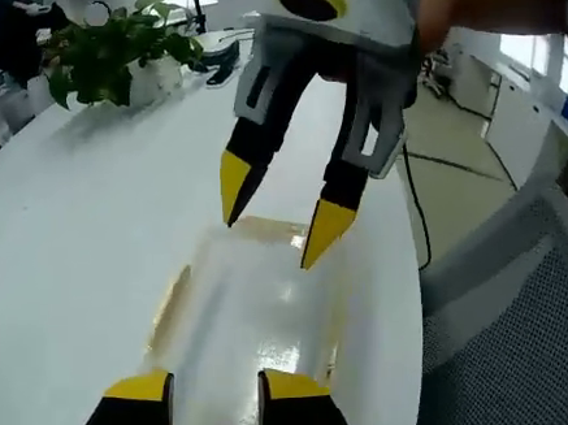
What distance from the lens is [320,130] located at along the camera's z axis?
462 millimetres

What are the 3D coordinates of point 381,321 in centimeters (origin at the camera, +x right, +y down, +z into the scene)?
(9.4, 9.6, 23.0)

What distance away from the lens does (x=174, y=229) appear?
0.297 m

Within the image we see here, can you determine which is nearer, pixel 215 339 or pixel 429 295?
pixel 215 339

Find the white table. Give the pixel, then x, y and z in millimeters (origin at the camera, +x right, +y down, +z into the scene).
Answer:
(27, 282), at (-323, 82, 230)

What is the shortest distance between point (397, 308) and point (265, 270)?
0.136 meters

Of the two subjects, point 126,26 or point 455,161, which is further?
point 455,161

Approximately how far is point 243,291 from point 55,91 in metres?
0.583

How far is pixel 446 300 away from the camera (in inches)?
9.38

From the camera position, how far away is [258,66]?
0.144 m

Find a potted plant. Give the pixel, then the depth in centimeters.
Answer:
(112, 52), 41.6 centimeters

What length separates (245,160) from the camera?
16.3 centimetres

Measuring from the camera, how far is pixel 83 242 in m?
0.279

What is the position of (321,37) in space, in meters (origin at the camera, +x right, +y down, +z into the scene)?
(0.024, -0.093, 0.125)

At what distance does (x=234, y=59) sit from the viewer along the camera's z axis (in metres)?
0.744

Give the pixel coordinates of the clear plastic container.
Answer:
[255,328]

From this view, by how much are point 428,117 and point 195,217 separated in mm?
2973

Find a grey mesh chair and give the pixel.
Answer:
(497,359)

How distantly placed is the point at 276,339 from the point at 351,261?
0.112m

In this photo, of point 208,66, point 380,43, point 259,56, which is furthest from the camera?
point 208,66

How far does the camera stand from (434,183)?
5.772ft
